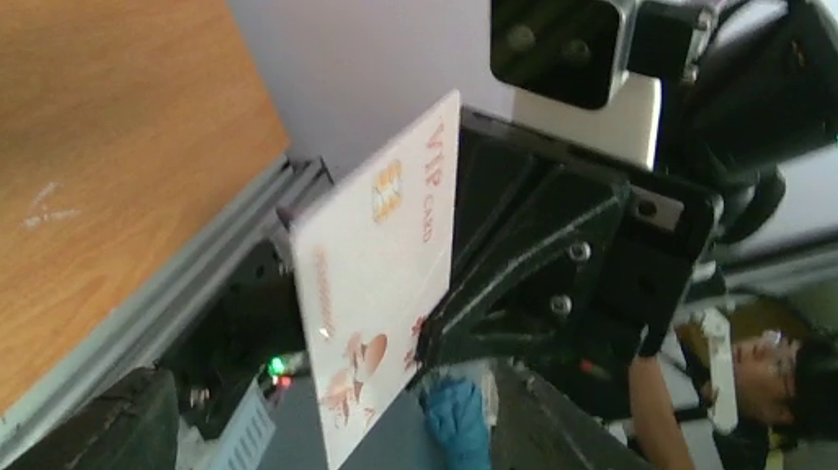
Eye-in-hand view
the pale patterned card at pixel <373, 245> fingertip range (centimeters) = 4
